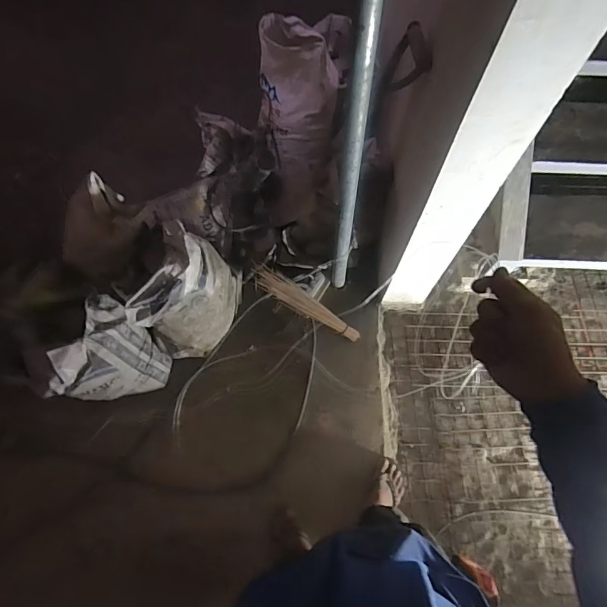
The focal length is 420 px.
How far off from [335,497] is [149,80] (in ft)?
6.715

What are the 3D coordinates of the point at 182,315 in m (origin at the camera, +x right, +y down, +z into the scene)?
(-0.359, 0.034, 1.248)

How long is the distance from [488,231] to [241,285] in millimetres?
945

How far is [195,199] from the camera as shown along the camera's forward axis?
1606mm

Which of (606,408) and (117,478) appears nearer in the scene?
(606,408)

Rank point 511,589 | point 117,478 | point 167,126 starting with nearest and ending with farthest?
point 511,589 < point 117,478 < point 167,126

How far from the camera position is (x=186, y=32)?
204.3cm

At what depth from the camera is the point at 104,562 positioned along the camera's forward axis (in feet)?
4.166

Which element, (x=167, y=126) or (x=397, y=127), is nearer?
(x=397, y=127)

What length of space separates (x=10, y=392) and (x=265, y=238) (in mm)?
998

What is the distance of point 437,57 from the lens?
0.974 meters

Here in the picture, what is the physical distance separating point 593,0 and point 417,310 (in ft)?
3.529

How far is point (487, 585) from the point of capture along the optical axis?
62.2cm

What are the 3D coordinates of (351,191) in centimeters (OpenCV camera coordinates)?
(12.7, -29.6, 111.5)

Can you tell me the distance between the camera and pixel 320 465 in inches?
54.98

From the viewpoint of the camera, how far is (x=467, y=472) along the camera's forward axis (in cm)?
142.5

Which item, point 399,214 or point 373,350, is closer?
point 399,214

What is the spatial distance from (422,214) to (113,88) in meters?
1.712

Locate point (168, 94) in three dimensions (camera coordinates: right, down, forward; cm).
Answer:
(-67.5, -104.5, 210.7)

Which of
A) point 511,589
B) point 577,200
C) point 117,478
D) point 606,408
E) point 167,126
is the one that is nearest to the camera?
point 606,408

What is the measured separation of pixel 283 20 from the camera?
4.660 ft

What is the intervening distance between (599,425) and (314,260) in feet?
4.274

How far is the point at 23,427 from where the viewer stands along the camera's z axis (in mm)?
1371
